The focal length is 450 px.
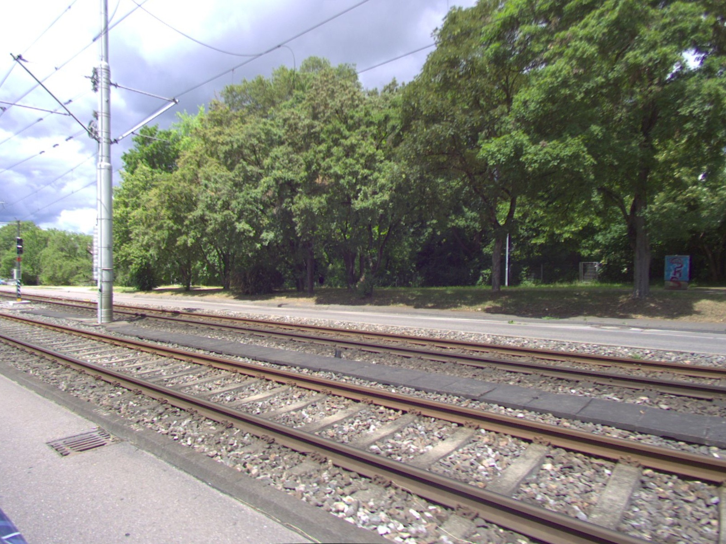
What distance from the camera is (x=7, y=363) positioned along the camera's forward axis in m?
7.38

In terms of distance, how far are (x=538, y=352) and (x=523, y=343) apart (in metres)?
0.82

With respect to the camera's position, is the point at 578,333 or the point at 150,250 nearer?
the point at 578,333

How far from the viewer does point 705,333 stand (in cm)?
1111

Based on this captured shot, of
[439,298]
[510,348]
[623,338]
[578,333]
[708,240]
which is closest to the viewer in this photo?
[510,348]

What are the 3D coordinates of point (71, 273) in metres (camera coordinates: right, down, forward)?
(-48.69, 0.23, 72.66)

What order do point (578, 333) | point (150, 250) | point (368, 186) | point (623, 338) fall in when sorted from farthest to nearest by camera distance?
point (150, 250), point (368, 186), point (578, 333), point (623, 338)

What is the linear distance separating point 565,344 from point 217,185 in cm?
1919

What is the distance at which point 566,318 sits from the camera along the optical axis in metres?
14.0

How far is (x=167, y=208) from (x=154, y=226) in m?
2.67

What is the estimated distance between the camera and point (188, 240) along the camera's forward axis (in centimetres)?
2734

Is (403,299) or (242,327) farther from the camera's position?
(403,299)

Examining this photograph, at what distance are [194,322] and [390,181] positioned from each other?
820 cm

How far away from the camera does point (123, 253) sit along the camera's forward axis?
32668mm

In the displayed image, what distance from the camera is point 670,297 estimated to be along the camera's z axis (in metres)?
14.9

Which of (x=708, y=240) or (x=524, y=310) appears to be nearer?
(x=524, y=310)

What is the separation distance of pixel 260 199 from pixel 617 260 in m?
19.9

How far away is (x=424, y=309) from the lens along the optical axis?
58.6ft

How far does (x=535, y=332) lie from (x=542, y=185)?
21.2ft

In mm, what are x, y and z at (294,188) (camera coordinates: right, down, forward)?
(-3438, -4020, 22234)

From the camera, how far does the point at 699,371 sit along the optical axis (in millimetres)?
6592

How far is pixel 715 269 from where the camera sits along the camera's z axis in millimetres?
22452

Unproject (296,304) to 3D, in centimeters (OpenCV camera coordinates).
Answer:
(-320, 151, 2161)
